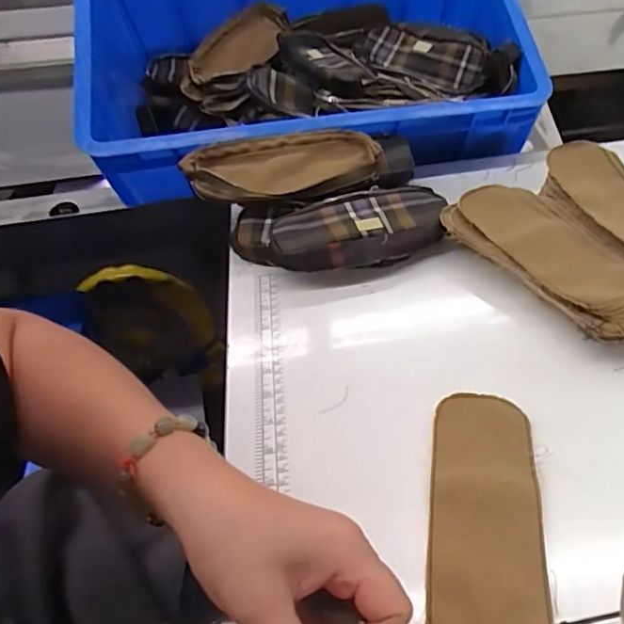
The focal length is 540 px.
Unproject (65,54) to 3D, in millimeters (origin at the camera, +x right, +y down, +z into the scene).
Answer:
(-367, -391, 899)

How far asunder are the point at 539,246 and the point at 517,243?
2.0 centimetres

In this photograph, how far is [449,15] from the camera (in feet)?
2.671

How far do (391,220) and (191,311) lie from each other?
1.732 feet

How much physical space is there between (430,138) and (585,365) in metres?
0.334

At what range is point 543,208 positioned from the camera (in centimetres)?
50.3

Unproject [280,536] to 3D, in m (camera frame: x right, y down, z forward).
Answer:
(-0.014, 0.107, 0.259)

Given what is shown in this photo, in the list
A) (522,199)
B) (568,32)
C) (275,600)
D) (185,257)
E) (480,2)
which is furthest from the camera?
(185,257)

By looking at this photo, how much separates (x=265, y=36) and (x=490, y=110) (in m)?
0.354

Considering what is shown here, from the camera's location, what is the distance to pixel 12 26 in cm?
90.0

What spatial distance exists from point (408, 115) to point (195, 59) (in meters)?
0.297

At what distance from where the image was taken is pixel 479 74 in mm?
653

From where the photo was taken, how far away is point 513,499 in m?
0.327

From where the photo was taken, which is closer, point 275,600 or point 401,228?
point 275,600

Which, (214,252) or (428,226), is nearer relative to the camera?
(428,226)

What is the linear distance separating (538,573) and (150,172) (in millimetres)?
541

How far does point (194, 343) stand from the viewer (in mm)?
999

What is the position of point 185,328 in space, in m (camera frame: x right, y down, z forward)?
(-0.213, 0.029, 0.987)

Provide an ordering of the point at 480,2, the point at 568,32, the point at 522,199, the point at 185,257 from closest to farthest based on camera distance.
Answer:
the point at 522,199, the point at 480,2, the point at 568,32, the point at 185,257

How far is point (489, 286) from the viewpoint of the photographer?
48.2 centimetres

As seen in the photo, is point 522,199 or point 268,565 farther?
point 522,199

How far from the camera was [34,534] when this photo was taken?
48.2 centimetres

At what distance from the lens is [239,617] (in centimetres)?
24.5
